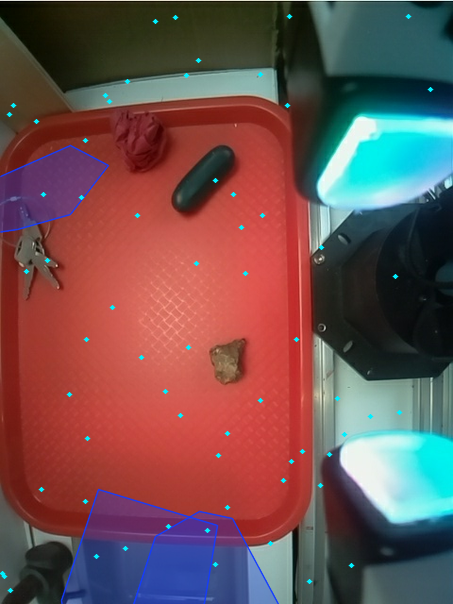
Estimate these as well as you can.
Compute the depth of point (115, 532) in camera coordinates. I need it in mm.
Around 276 mm.
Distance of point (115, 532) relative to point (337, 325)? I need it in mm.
approx 279 mm
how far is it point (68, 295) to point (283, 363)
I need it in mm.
Looks like 217 mm.
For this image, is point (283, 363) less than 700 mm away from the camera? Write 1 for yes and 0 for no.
1
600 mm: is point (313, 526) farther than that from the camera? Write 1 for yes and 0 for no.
0
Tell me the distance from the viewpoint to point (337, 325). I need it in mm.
Close to 272 mm.
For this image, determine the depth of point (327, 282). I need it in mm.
About 273 mm.
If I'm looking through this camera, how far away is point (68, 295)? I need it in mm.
Close to 299 mm.
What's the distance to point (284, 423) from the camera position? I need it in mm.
Maybe 284 mm.
